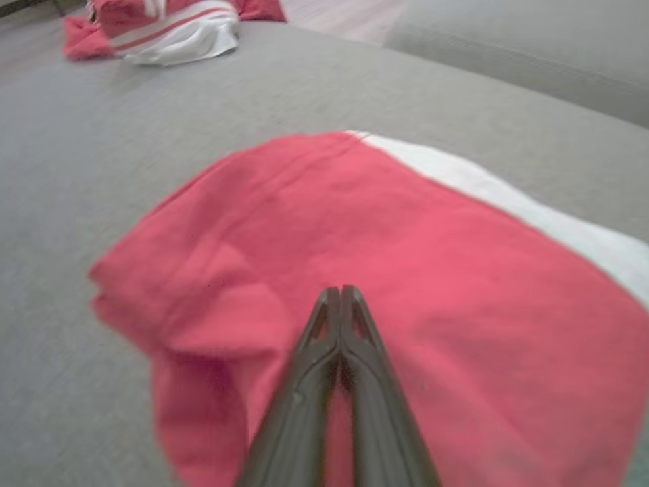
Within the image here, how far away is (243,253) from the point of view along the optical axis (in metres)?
0.132

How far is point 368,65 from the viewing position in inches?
11.71

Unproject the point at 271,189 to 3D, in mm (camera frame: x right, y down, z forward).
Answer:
(-23, -23, 148)

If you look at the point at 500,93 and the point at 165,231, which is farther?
the point at 500,93

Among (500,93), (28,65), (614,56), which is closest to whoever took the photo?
(500,93)

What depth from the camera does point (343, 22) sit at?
133.9 cm

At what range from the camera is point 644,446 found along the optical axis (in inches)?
4.03

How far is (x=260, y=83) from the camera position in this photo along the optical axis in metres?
0.282

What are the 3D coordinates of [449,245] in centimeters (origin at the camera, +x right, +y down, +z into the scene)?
(5.0, 0.1, 13.1)

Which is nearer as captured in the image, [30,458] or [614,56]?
[30,458]

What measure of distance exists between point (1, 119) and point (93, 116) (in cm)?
9.7

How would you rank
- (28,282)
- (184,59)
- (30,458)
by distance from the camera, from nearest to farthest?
1. (30,458)
2. (28,282)
3. (184,59)

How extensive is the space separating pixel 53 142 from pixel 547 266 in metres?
0.325

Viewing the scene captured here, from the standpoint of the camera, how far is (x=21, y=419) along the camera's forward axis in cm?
13.6

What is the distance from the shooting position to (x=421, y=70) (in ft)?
0.955

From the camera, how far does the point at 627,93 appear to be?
13.85 inches

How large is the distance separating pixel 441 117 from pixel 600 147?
0.104 meters

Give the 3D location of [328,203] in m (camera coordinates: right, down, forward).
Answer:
(0.002, -0.017, 0.145)

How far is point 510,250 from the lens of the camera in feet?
0.416

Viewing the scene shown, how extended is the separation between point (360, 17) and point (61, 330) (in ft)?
5.071

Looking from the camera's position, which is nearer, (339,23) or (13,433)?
(13,433)

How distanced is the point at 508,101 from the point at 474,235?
17.8 centimetres

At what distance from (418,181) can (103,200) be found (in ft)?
0.605
